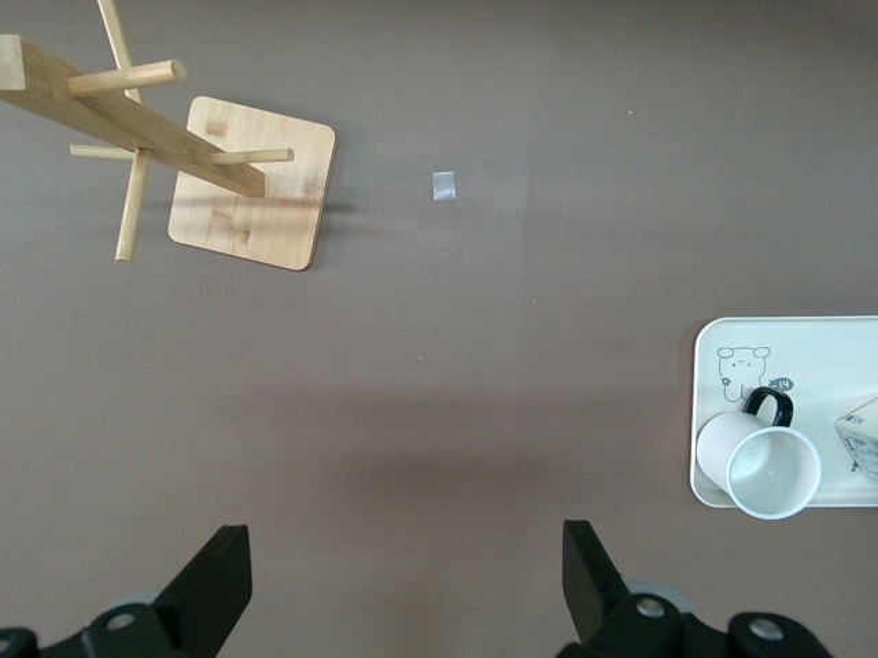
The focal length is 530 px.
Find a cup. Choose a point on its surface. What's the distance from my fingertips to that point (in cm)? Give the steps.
Where the fingertips would meet: pixel (409, 535), depth ≈ 16.4 cm
Cup: pixel (763, 462), depth ≈ 57.8 cm
Ahead = object depth - fingertip depth = 57.8 - 16.4 = 41.4 cm
Right of the fingertips ≈ 36.1 cm
Down from the fingertips ≈ 7.8 cm
Straight-line distance = sqrt(ahead^2 + right^2 + down^2) = sqrt(41.4^2 + 36.1^2 + 7.8^2) = 55.5 cm
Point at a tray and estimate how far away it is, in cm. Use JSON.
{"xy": [818, 359], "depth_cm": 59.1}
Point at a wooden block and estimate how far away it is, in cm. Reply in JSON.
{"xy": [269, 229], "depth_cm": 58.5}
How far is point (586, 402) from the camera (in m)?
0.602
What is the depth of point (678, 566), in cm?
61.8
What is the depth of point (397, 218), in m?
0.586
